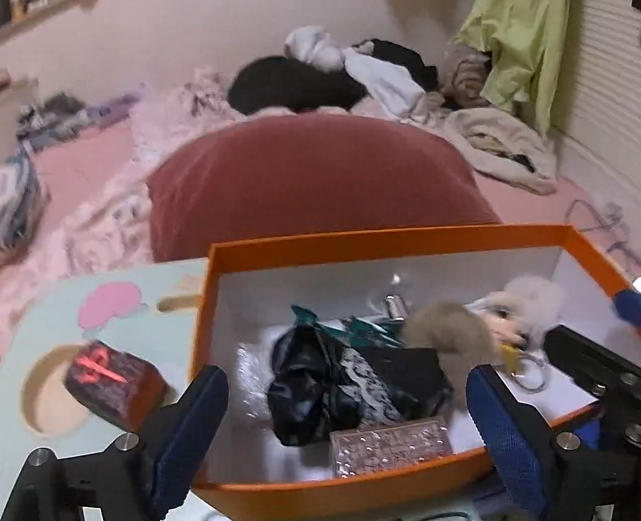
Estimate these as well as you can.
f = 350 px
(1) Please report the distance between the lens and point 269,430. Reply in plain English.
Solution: Along the camera's viewing axis, point 269,430 is 16.2 cm out.
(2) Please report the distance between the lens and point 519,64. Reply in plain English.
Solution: Along the camera's viewing axis, point 519,64 is 72.3 cm out.
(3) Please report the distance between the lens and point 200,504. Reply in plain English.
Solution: Along the camera's viewing axis, point 200,504 is 12.9 cm out.
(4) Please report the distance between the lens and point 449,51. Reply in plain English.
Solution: Along the camera's viewing axis, point 449,51 is 94.3 cm out.
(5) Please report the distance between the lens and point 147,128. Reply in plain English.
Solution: Along the camera's viewing axis, point 147,128 is 87.6 cm out.
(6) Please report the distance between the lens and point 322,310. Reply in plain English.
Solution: Along the camera's viewing axis, point 322,310 is 20.7 cm out.
